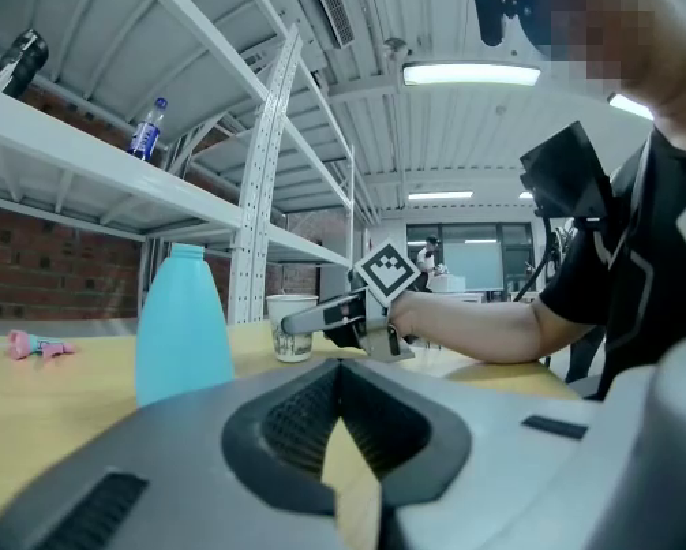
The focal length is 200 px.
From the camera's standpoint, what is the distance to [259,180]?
515 millimetres

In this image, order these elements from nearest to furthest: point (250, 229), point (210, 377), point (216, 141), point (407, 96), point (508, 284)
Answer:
point (210, 377)
point (250, 229)
point (216, 141)
point (407, 96)
point (508, 284)

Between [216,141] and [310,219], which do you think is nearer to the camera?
[216,141]

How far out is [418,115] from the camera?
6.380 feet

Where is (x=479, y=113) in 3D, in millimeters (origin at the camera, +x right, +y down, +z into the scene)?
(1622, -1868, 1743)

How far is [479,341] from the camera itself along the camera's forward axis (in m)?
0.24

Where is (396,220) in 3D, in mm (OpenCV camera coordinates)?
(1247, -1268, 4615)

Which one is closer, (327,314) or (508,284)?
(327,314)

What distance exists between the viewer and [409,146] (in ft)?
8.39

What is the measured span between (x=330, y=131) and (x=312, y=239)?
4.381 ft

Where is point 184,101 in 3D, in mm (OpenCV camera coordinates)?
(-543, -576, 454)

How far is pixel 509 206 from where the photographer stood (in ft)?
13.05

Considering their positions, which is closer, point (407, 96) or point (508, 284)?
point (407, 96)

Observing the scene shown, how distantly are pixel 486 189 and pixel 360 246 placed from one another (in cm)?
315.6

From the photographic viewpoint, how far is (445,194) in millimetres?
3241

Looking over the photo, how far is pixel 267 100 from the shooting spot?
49.0 cm

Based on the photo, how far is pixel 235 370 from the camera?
0.23 meters

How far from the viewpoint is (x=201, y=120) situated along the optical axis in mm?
558

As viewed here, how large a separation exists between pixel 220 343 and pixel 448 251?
5047 millimetres

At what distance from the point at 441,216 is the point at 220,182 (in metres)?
4.61

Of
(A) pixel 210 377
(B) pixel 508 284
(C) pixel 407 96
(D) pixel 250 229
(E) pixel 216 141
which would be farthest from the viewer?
(B) pixel 508 284

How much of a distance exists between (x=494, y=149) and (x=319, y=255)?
3.24 meters

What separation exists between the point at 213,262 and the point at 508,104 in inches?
126.86
